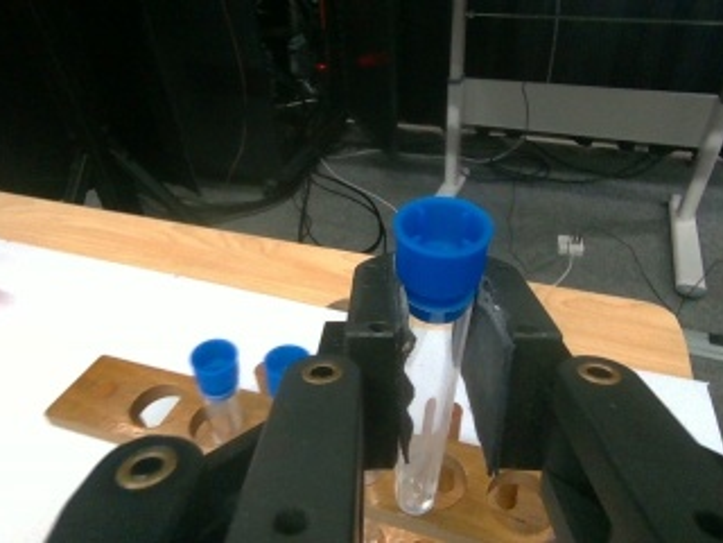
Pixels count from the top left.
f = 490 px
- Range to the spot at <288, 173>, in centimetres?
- roughly 177.9 centimetres
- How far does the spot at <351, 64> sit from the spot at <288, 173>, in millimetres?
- roughly 513 millimetres
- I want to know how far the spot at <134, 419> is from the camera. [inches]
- roughly 8.2 inches
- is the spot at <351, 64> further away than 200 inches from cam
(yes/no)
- no
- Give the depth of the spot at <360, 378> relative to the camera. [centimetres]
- roughly 6.7 centimetres
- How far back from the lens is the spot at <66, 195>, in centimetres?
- roughly 150.7 centimetres
